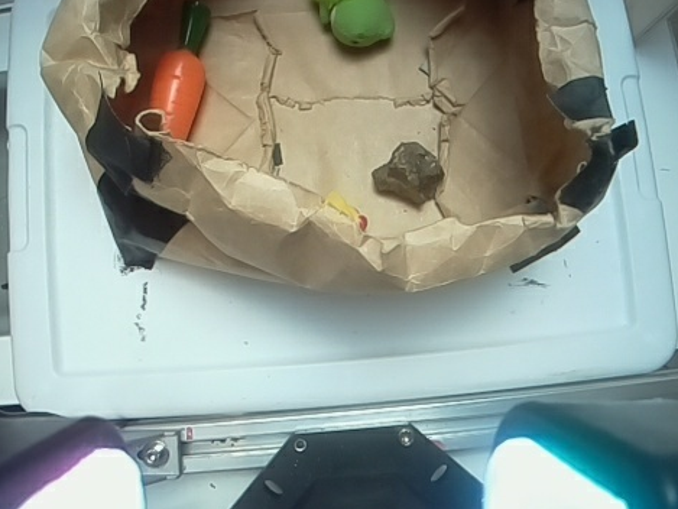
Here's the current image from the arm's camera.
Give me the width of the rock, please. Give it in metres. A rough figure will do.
Around 0.04 metres.

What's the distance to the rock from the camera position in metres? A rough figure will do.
Around 0.29 metres.

